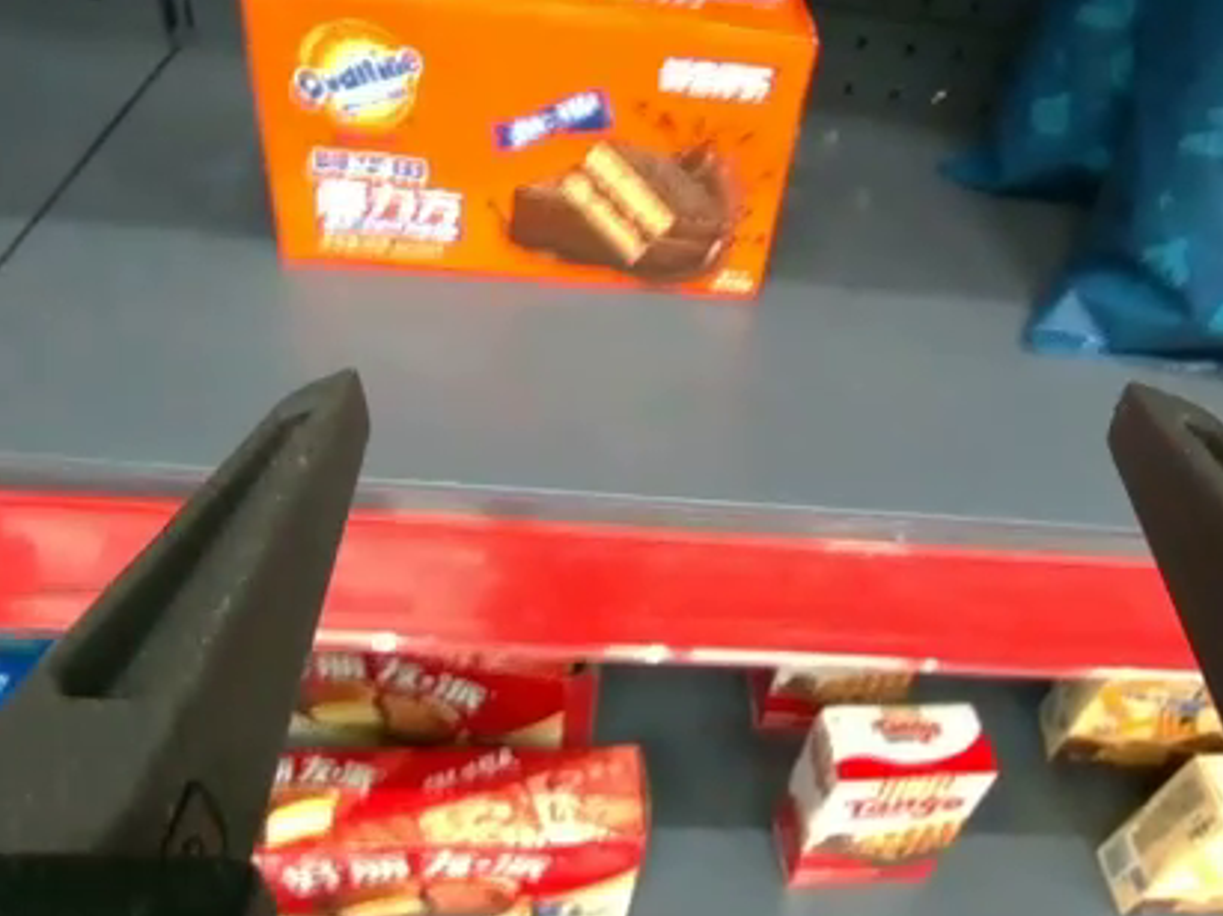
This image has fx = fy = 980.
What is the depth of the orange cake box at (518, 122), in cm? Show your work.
Physical span ≈ 17.1 cm
Edges: (255, 91), (790, 156)
Span in the image = √((790 - 255)² + (156 - 91)²) = 539 px
Depth = focal length · physical span / span in the image = 980 · 17.1 / 539 = 31.1 cm
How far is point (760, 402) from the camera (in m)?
0.314
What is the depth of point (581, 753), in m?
0.536
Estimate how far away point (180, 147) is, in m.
0.391
